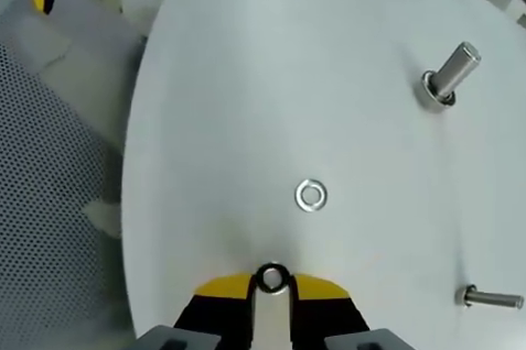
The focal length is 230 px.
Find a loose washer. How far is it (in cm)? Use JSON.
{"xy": [311, 194], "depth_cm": 13.4}
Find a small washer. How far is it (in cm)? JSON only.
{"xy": [274, 279], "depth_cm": 11.9}
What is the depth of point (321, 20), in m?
0.18
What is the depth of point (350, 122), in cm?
14.7
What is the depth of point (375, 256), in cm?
12.1
